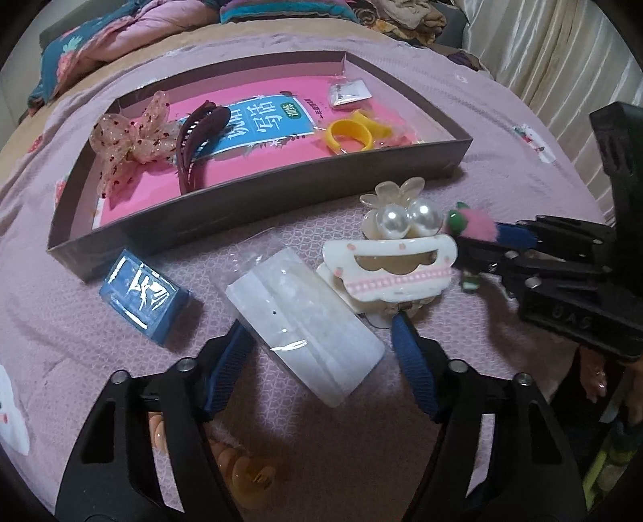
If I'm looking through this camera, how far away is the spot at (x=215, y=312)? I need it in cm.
11.2 cm

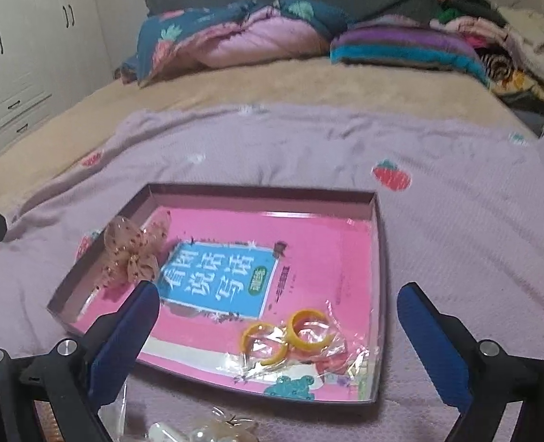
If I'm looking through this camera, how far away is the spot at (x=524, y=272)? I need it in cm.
21.8 cm

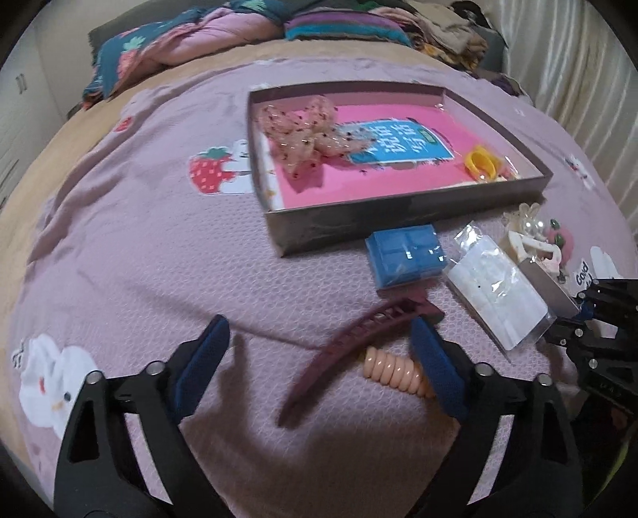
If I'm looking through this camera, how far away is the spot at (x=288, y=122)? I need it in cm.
19.9 cm

